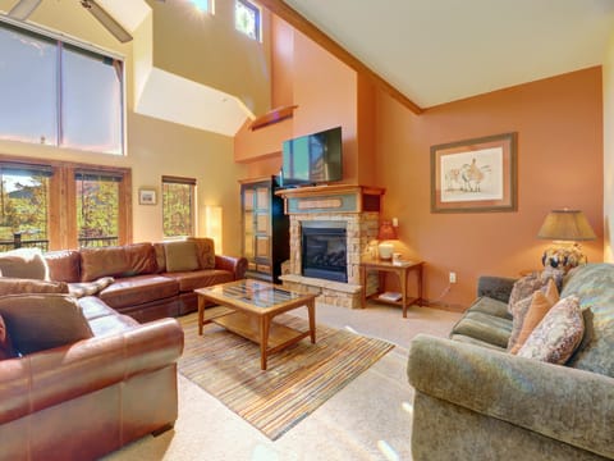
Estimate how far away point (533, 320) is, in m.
1.527
